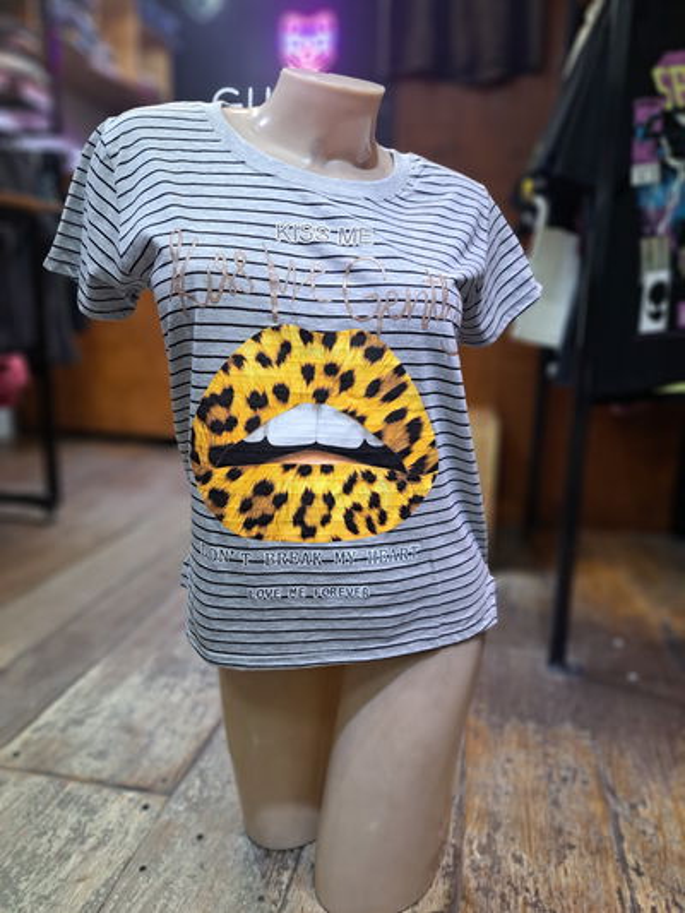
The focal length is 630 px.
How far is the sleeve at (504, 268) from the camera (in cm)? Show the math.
Edges: (493, 201), (461, 344)
Physical size ≈ 18.0 cm
Size in pixels = sqrt((493 - 461)^2 + (344 - 201)^2) = 147 px
Depth = focal length * physical size / size in pixels = 630 * 18.0 / 147 = 77.1 cm
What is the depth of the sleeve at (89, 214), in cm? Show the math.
Edges: (108, 119), (107, 321)
Physical size ≈ 19.5 cm
Size in pixels = sqrt((108 - 107)^2 + (321 - 119)^2) = 202 px
Depth = focal length * physical size / size in pixels = 630 * 19.5 / 202 = 60.8 cm
